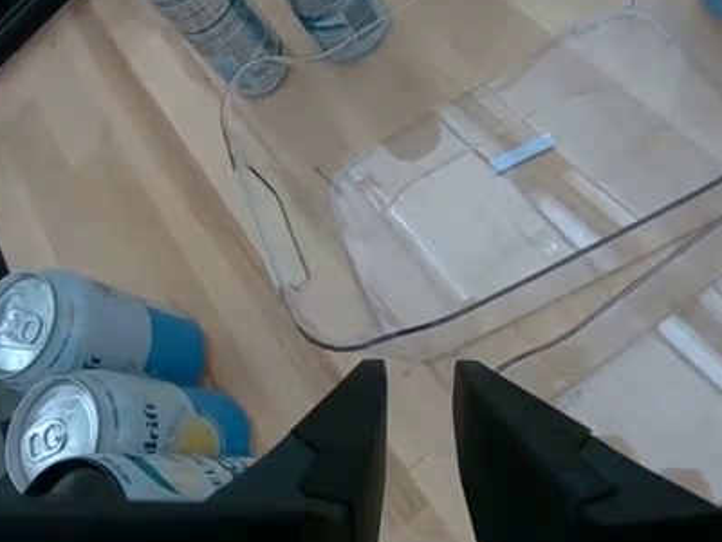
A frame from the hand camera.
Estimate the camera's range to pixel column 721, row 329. 11.2 in
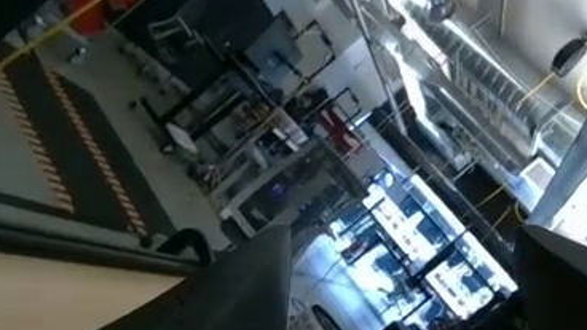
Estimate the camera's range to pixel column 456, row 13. 118.7 in
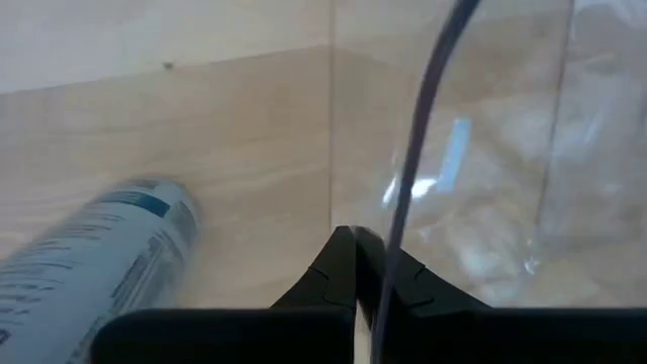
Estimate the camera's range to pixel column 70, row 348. 3.1 in
